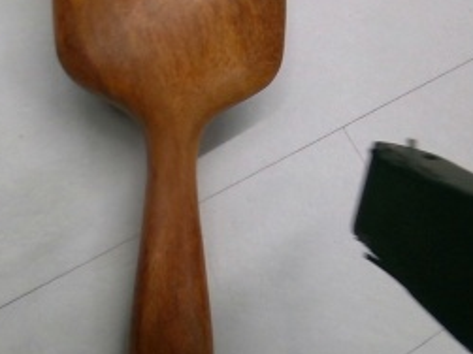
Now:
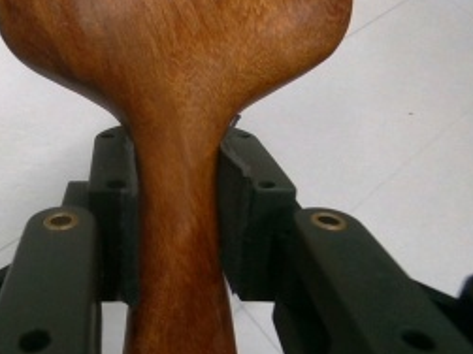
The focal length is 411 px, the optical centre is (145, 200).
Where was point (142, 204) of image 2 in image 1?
moved
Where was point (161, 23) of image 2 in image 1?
moved
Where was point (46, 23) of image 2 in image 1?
moved
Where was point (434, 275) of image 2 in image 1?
out of view
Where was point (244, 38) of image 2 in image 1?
moved
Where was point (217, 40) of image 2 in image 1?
moved
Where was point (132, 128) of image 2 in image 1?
on the gripper
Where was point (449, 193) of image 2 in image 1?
out of view
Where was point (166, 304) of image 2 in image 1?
moved
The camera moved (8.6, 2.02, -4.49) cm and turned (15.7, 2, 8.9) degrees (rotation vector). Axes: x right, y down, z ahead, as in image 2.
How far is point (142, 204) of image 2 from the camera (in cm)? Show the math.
In image 1: it moved, so can't triangulate
Depth ≈ 9.0 cm
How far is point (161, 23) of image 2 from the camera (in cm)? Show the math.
In image 1: it moved, so can't triangulate
Depth ≈ 7.7 cm
